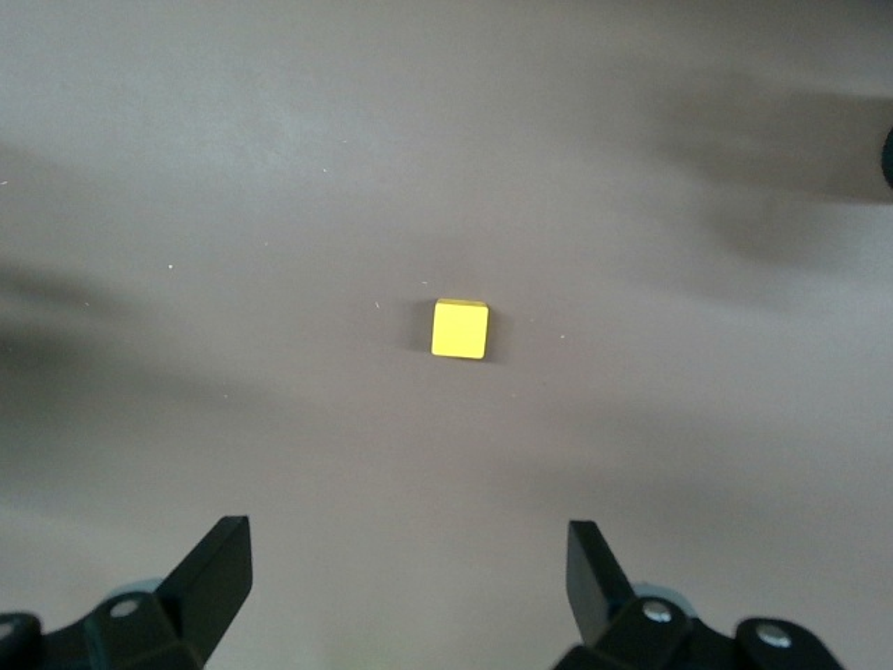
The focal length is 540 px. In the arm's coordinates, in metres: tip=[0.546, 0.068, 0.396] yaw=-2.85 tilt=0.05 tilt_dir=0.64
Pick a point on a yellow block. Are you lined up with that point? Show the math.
Yellow block: pixel (459, 331)
Where the gripper would land: (454, 350)
Offset right in the image ≈ 0.005 m
Offset up in the image ≈ 0.018 m
Image right, in the arm's axes = (cos(yaw), sin(yaw)) = (cos(-2.85), sin(-2.85)) = (-0.958, -0.287)
Image up, in the arm's axes = (-sin(yaw), cos(yaw)) = (0.287, -0.958)
Move = offset right × image right + offset up × image up = 0.005 × (-0.958, -0.287) + 0.018 × (0.287, -0.958) = (0.000, -0.019) m
New position = tip + move = (0.546, 0.068) + (0.000, -0.019) = (0.546, 0.049) m
Length of the move = √(0.000² + (-0.019)²) = 0.019 m
Lined up (within 0.02 m)? 0.019 < 0.02, so yes
